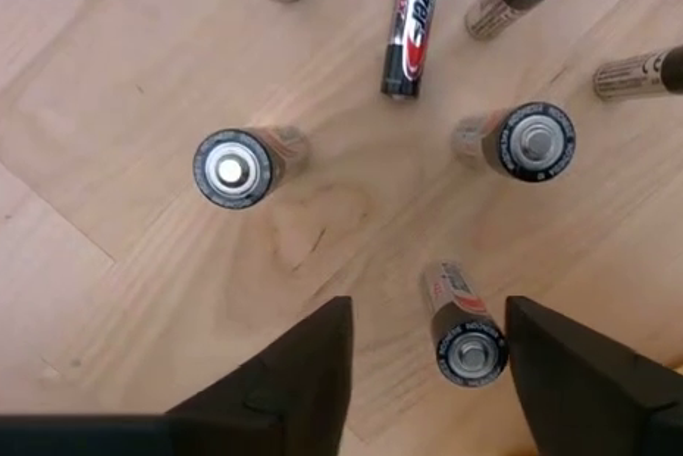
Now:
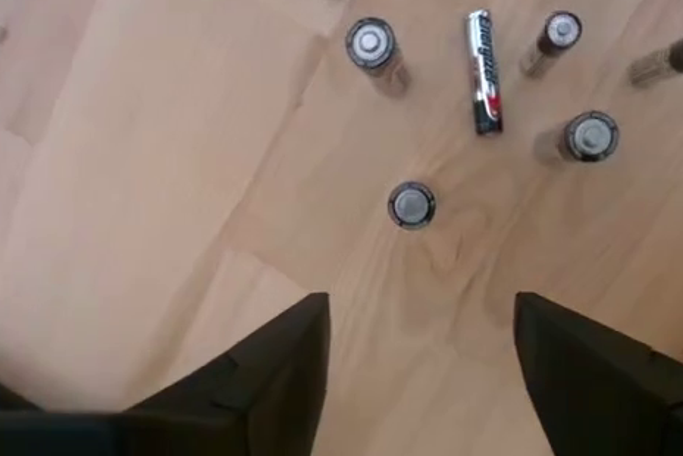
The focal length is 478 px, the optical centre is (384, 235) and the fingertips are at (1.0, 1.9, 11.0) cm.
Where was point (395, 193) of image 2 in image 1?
[210, 143]
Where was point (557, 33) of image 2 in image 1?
out of view
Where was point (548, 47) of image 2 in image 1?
out of view
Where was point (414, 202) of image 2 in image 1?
[238, 164]
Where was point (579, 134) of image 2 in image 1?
[519, 133]
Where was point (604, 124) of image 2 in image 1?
[558, 128]
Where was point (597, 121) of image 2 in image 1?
[550, 121]
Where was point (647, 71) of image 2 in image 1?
[623, 78]
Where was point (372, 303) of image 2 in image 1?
[180, 285]
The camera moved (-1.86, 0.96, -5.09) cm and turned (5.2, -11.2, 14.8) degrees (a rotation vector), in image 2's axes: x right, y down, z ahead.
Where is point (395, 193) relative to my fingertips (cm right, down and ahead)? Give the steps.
Match in image 1: (210, 143)
Lens distortion: small
Without the rotation = (210, 143) rotated by (-5.2, 11.2, -14.8) degrees = (299, 223)
Shift in x = 299 − 395 = -96 px
Pixels from centre = 299 − 384 = -85 px
Depth = (focal length × move right − pixels from centre × move ahead) / shift = (478 × (-1.86) − (-85) × (-5.09)) / (-96) = (-889.08 − 432.65) / (-96) = -1321.73 / (-96) = 13.8 cm
Right of the camera = (x − centre x) × depth / focal length = (395 − 384) × 13.8 / 478 = 0.3 cm
Down from the camera = (y − centre y) × depth / focal length = (193 − 235) × 13.8 / 478 = -1.2 cm
From the fingertips = (right, down, depth) − fingertips = (0.3, -1.2, 13.8) − (1.0, 1.9, 11.0) = (-0.7, -3.1, 2.8) cm
Between the fingers? no
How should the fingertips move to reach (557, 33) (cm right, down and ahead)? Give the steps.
Match in image 1: out of view, so can't triangulate
Estimated depth ≈ 13.1 cm
Right of the camera = (x − centre x) × depth / focal length = (557 − 384) × 13.1 / 478 = 4.7 cm
Down from the camera = (y − centre y) × depth / focal length = (33 − 235) × 13.1 / 478 = -5.5 cm
From the fingertips = (right, down, depth) − fingertips = (4.7, -5.5, 13.1) − (1.0, 1.9, 11.0) = (3.7, -7.4, 2.1) cm
Between the fingers? no
